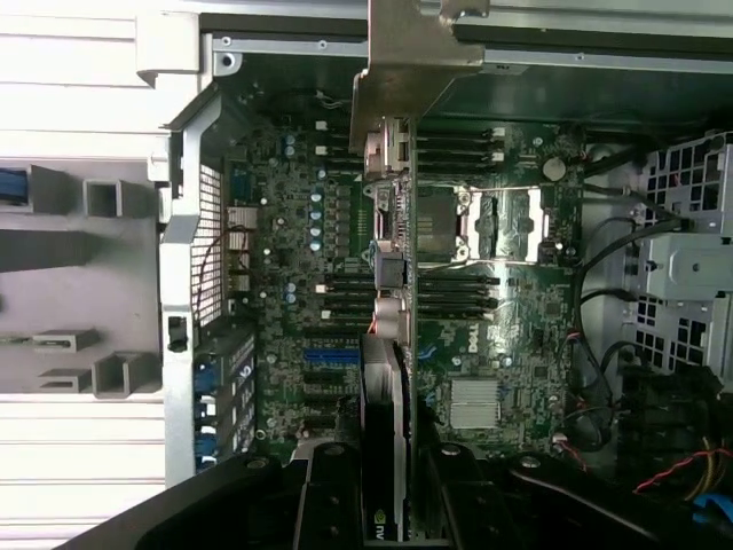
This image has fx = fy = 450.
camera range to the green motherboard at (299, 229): 0.388 metres.
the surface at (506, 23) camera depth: 0.239 metres.
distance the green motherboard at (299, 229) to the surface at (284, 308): 0.070 metres.
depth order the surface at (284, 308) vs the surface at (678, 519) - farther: The surface at (284, 308).
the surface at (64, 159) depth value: 0.392 metres.
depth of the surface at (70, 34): 0.385 metres.
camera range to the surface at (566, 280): 0.401 metres.
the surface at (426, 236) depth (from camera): 0.391 metres.
